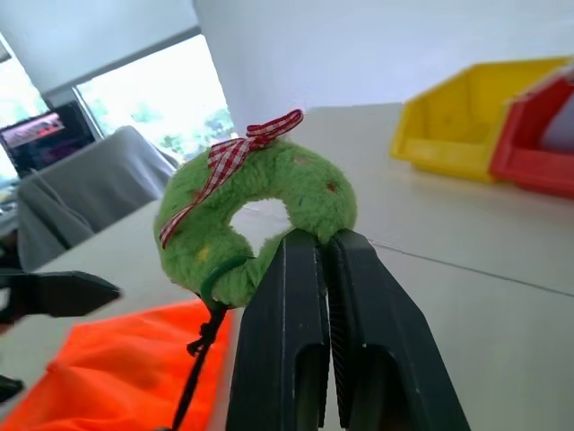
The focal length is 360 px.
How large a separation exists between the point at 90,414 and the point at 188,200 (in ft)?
0.701

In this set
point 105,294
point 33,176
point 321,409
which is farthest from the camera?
point 33,176

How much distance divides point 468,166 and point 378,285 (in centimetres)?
33.4

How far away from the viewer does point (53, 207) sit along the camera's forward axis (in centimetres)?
85.1

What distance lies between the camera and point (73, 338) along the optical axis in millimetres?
324

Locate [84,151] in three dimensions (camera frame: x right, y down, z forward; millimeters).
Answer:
(-506, -164, 896)

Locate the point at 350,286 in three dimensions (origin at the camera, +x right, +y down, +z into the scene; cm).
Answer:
(1.3, 1.4, 6.9)

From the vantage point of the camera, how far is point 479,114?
48.9cm

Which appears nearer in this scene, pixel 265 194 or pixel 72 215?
pixel 265 194

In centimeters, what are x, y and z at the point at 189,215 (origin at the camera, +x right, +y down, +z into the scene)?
(-2.9, 0.0, 11.2)

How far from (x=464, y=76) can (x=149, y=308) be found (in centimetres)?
48.3

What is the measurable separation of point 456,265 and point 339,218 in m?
0.221

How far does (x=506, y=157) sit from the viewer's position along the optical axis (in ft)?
1.047

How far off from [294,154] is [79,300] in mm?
183

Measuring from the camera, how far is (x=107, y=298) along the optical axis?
0.217 metres

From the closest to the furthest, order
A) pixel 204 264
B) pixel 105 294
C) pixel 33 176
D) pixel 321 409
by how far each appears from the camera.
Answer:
pixel 321 409 < pixel 204 264 < pixel 105 294 < pixel 33 176

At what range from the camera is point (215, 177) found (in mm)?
111

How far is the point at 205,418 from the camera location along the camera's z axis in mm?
235

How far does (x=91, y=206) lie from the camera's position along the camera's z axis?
2.928ft

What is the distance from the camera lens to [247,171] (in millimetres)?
113

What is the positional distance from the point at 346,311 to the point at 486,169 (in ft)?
1.093

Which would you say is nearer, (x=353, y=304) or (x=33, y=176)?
(x=353, y=304)

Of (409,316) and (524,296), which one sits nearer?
(409,316)
